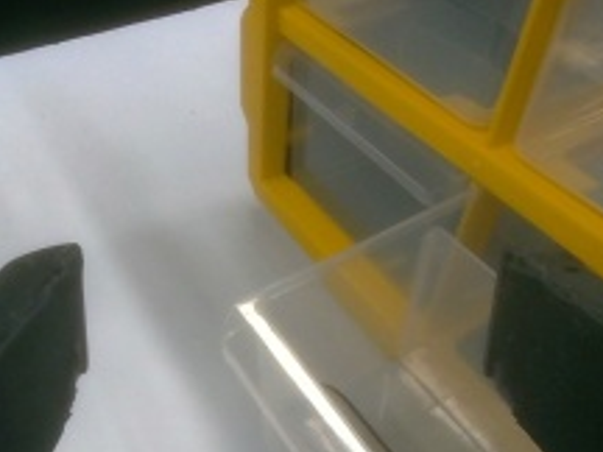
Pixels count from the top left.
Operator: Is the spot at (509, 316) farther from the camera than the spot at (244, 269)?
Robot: no
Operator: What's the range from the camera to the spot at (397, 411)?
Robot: 26.2 cm
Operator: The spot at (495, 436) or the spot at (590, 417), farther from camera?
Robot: the spot at (495, 436)
